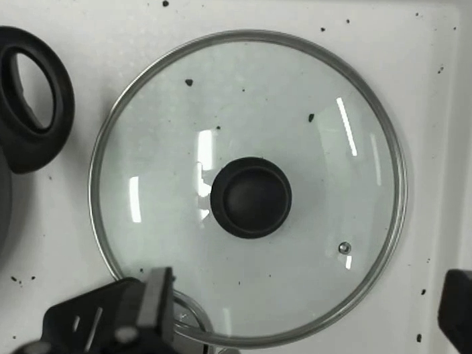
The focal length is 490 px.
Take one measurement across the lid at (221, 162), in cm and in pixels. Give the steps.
Real size ≈ 24.8 cm
Edge pixels: (131, 85), (368, 288)
Size in the image = √((368 - 131)² + (288 - 85)²) = 312 px
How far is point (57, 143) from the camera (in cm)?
28.9
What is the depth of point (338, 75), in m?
0.382
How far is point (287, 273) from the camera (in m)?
0.402
